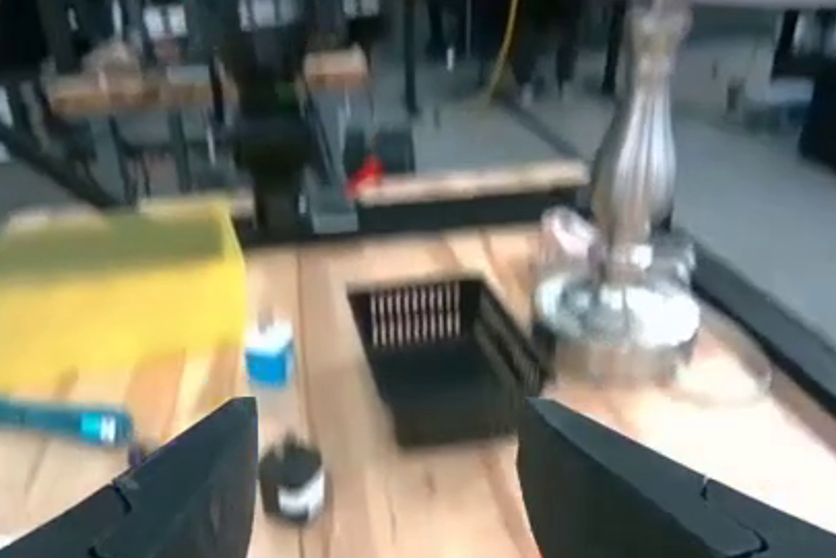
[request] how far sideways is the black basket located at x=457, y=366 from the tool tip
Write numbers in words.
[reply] right by eighty-three millimetres
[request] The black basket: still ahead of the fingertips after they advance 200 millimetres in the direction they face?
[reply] yes
